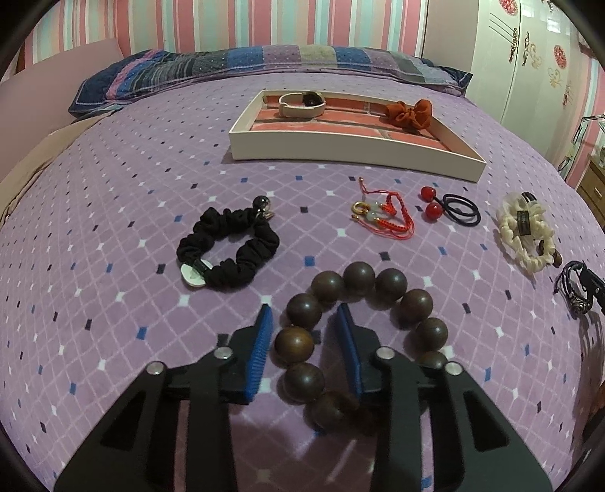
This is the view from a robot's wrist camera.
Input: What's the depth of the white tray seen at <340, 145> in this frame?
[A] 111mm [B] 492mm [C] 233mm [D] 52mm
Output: C
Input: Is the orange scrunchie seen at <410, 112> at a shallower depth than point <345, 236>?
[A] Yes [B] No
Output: B
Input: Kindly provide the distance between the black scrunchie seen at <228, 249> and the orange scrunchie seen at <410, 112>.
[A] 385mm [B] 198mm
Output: A
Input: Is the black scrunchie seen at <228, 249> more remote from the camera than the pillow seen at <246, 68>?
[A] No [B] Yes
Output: A
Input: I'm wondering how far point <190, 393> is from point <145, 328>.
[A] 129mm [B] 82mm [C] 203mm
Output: B
